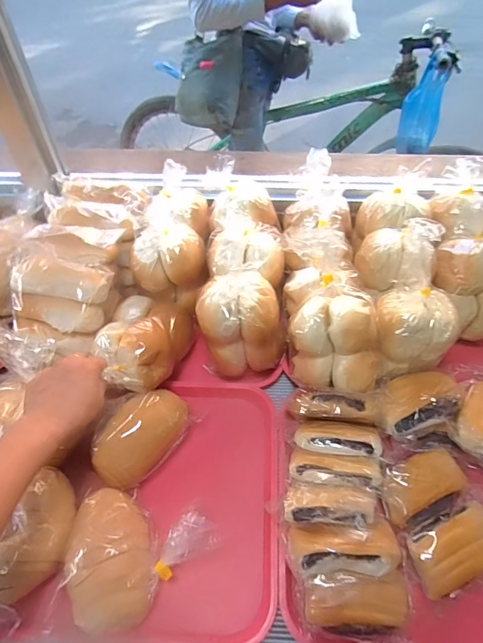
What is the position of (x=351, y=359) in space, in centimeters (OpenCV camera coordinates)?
(14.0, 4.8, 52.1)

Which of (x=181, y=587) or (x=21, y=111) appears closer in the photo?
(x=181, y=587)

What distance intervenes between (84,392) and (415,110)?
1107mm

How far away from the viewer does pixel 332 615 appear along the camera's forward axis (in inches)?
16.75

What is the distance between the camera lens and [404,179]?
2.015 feet

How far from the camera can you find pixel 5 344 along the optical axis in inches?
19.15

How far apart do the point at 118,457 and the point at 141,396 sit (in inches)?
3.08

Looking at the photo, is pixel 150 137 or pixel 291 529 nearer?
pixel 291 529

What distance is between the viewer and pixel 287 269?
0.62 meters

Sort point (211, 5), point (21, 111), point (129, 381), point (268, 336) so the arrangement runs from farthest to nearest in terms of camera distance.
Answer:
point (211, 5) → point (21, 111) → point (268, 336) → point (129, 381)

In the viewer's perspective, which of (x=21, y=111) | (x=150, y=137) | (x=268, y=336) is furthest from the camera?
(x=150, y=137)

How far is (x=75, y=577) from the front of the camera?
41.9 centimetres

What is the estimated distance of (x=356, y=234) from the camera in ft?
2.20

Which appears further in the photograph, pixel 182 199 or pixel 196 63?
pixel 196 63

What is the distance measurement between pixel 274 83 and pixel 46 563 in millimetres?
1435

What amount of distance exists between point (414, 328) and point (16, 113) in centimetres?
63.9

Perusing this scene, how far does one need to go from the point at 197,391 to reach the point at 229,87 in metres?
1.09

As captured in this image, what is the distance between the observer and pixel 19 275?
0.56 metres

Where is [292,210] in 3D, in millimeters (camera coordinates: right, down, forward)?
(83, -178, 656)

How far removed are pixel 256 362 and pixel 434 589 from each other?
1.081ft

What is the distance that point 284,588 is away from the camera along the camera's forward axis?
1.456 ft

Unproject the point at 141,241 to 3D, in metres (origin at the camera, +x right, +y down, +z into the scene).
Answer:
(-0.143, -0.114, 0.581)

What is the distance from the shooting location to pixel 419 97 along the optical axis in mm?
1070
